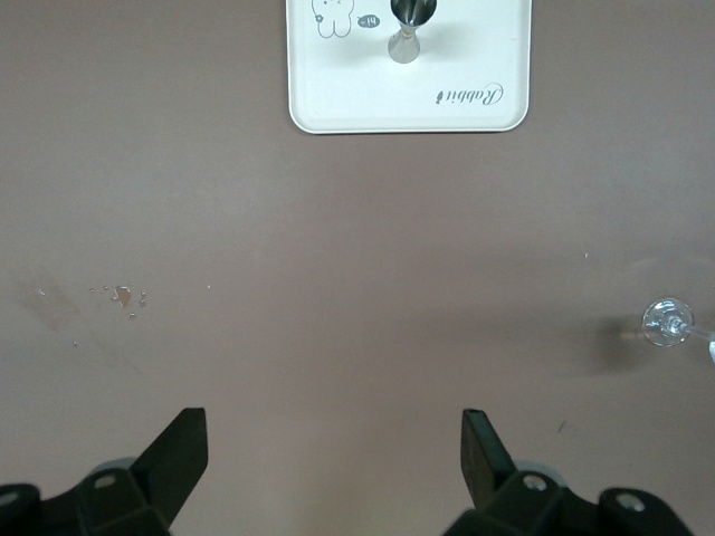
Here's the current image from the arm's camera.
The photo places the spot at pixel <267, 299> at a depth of 595 mm.
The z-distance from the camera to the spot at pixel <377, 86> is 557 mm.
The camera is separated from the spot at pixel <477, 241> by 584 mm.
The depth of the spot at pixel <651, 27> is 549 mm.
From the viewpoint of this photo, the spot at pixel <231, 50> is 553 mm away.
